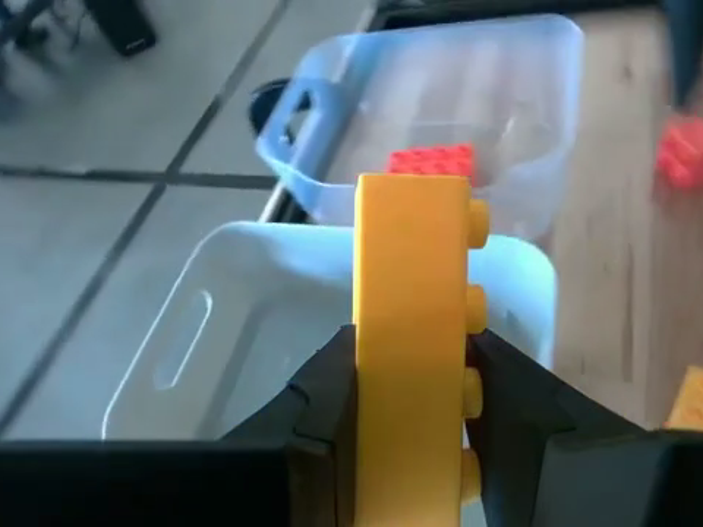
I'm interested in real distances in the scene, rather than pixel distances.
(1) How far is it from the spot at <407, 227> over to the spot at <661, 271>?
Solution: The distance of the spot at <407, 227> from the spot at <661, 271> is about 24.9 cm.
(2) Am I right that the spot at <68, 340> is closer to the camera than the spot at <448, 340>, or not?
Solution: No.
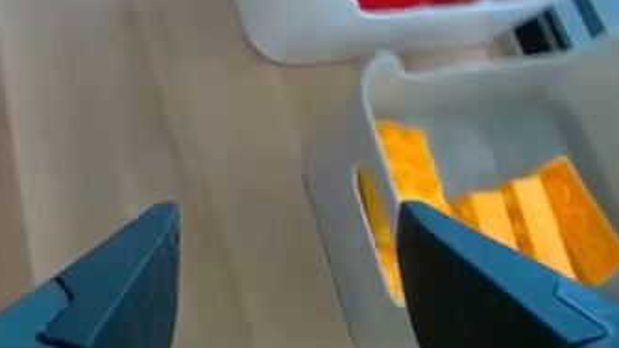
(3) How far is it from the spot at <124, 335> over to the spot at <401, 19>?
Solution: The distance of the spot at <124, 335> from the spot at <401, 19> is about 26.2 cm.
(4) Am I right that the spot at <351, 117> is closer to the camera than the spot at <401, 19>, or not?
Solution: Yes.
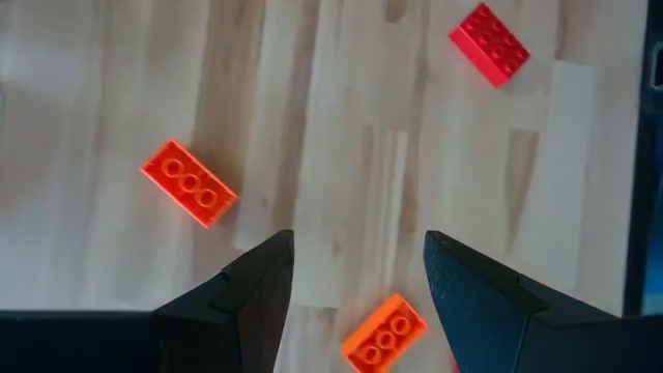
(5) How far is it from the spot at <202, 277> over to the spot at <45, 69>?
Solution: The distance of the spot at <202, 277> from the spot at <45, 69> is about 19.4 cm.
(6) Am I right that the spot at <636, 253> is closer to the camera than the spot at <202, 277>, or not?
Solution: No.
